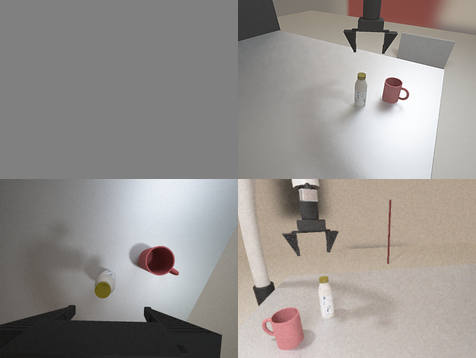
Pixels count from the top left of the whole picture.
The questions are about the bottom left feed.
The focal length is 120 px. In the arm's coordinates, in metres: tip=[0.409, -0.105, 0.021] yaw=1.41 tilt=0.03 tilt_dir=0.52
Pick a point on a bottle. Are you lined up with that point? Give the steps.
Bottle: pixel (103, 286)
Where the gripper would land: (113, 286)
Offset right in the image ≈ -0.016 m
Offset up in the image ≈ 0.009 m
Image right, in the arm's axes = (cos(yaw), sin(yaw)) = (cos(1.41), sin(1.41)) = (0.160, 0.987)
Image up, in the arm's axes = (-sin(yaw), cos(yaw)) = (-0.987, 0.160)
Move = offset right × image right + offset up × image up = -0.016 × (0.160, 0.987) + 0.009 × (-0.987, 0.160) = (-0.011, -0.014) m
New position = tip + move = (0.409, -0.105) + (-0.011, -0.014) = (0.398, -0.119) m
Distance to move = √((-0.011)² + (-0.014)²) = 0.018 m
Lined up (within 0.02 m)? 0.018 < 0.02, so yes
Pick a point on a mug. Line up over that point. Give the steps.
Mug: pixel (158, 261)
Where the gripper would land: (113, 286)
Offset right in the image ≈ 0.132 m
Offset up in the image ≈ 0.054 m
Image right, in the arm's axes = (cos(yaw), sin(yaw)) = (cos(1.41), sin(1.41)) = (0.160, 0.987)
Image up, in the arm's axes = (-sin(yaw), cos(yaw)) = (-0.987, 0.160)
Move = offset right × image right + offset up × image up = 0.132 × (0.160, 0.987) + 0.054 × (-0.987, 0.160) = (-0.032, 0.139) m
New position = tip + move = (0.409, -0.105) + (-0.032, 0.139) = (0.377, 0.034) m
Distance to move = √((-0.032)² + 0.139²) = 0.143 m
Lined up already (within 0.02 m)? 0.143 ≥ 0.02, so no
